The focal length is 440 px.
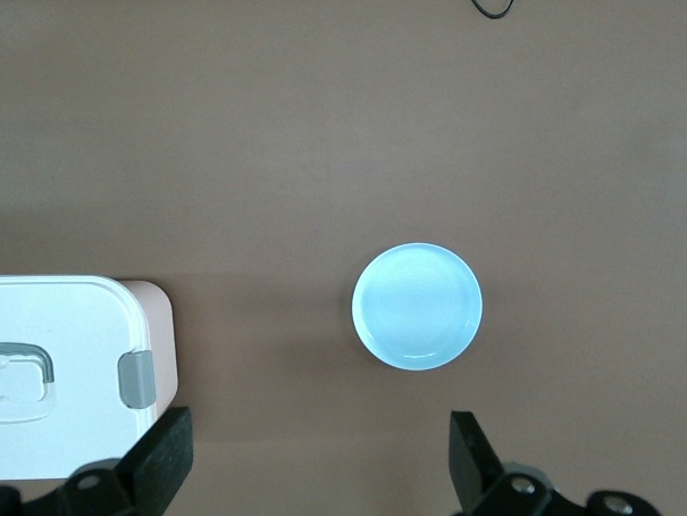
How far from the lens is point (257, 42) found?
0.612 meters

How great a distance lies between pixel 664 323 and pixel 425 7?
57.0 cm

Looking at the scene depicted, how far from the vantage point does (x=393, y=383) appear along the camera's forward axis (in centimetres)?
65.6

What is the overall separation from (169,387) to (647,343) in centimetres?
68.8

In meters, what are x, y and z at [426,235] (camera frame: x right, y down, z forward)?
(0.119, -0.032, 0.631)

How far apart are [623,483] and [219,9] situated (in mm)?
918

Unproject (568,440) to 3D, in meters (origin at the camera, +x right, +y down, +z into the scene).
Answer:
(0.343, 0.278, 0.654)

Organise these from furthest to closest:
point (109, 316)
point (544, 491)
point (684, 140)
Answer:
1. point (684, 140)
2. point (109, 316)
3. point (544, 491)

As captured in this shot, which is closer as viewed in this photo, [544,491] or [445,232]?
[544,491]

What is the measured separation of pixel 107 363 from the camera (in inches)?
19.68

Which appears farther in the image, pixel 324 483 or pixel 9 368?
pixel 324 483

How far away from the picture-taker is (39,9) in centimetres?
61.9

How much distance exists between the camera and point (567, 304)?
633mm

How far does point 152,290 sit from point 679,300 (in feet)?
2.470

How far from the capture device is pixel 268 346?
2.158 feet

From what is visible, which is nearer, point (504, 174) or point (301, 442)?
point (504, 174)

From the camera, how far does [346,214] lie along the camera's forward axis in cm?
63.2

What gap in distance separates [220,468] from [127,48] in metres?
0.635

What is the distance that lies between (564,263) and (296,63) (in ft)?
1.561

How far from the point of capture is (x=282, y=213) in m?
0.636

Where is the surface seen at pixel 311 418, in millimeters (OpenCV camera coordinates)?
(-48, 244, 667)

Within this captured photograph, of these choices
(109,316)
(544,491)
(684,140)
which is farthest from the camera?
(684,140)

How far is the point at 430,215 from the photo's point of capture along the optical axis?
62.8cm
